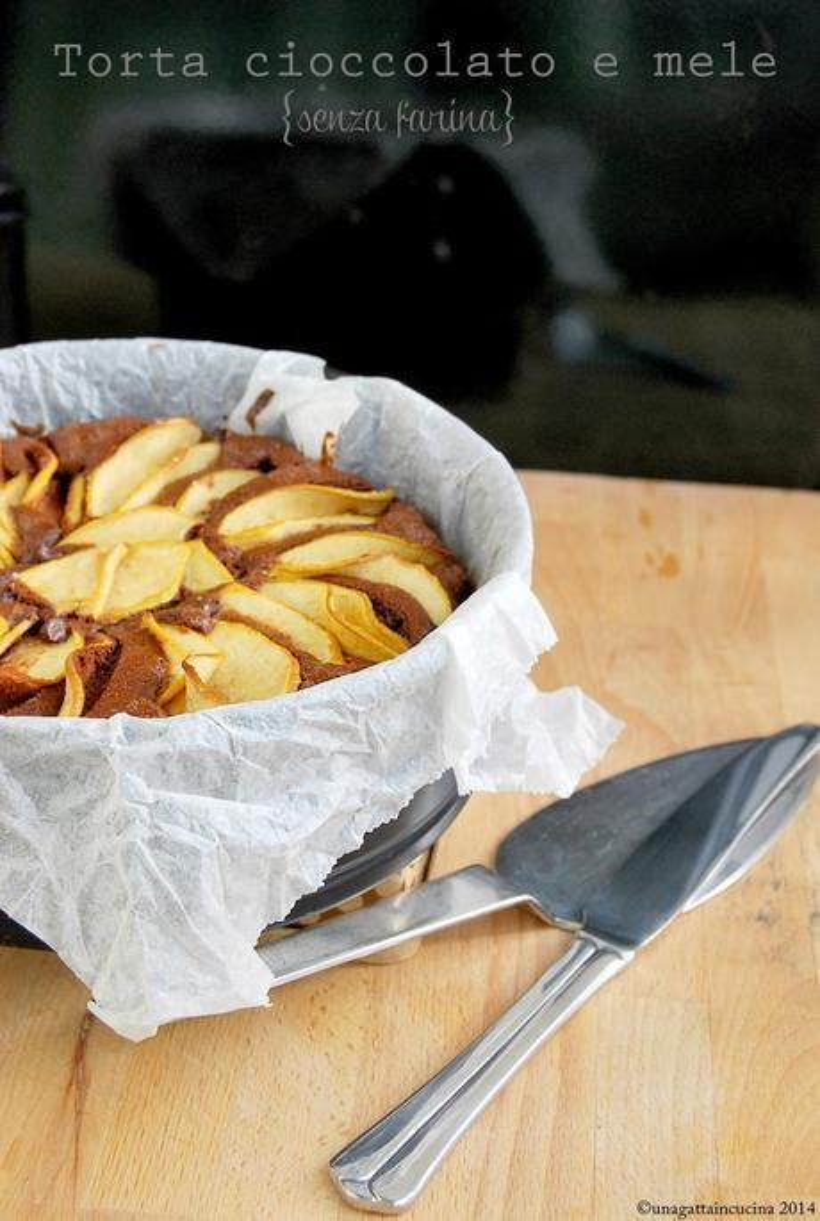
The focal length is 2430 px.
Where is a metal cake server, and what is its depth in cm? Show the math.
Position in the image: (521, 865)
Edges: (275, 983), (788, 747)
Apparent size = √((788 − 275)² + (983 − 747)²) = 565 px
Physical size ≈ 15.5 cm
Distance from the camera = focal length × physical size ÷ apparent size = 2430 × 15.5 ÷ 565 = 66.7 cm
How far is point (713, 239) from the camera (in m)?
0.828
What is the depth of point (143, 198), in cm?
83.4
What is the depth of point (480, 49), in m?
0.798
